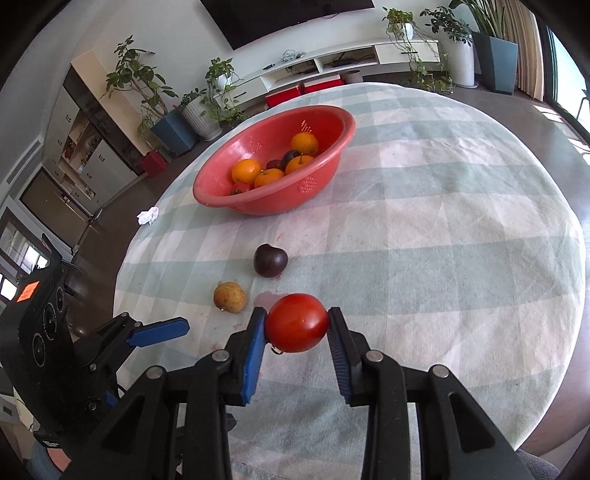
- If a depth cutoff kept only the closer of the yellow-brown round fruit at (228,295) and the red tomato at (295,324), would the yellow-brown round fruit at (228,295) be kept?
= no
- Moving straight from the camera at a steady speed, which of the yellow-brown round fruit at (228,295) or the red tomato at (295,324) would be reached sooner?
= the red tomato
